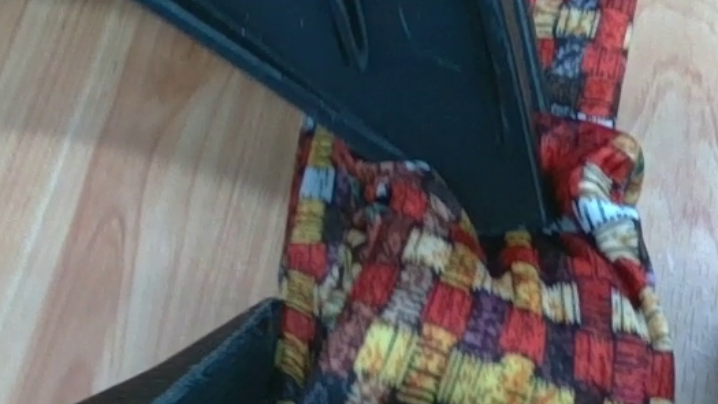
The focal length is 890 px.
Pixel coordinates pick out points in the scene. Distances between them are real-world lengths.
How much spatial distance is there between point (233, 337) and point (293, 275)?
0.012 metres

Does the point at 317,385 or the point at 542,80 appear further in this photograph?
the point at 542,80

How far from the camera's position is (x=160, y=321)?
16.7cm

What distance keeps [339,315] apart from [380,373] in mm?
11

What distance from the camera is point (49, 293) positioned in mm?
173

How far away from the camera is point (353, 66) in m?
0.134

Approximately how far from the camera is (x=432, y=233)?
5.09 inches

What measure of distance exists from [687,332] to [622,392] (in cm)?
4.1

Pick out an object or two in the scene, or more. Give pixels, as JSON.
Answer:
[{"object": "patterned tie", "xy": [471, 377]}]

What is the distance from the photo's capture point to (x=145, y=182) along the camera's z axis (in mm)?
177

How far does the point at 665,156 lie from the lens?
0.157 m

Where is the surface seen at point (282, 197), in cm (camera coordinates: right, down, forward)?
(-1.3, -0.1, 17.0)

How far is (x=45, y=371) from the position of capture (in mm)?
169

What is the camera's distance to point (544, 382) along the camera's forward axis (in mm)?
112

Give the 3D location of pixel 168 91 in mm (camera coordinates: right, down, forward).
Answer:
(-36, -21, 182)

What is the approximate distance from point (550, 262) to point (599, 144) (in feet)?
0.067

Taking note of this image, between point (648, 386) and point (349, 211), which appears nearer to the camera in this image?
point (648, 386)
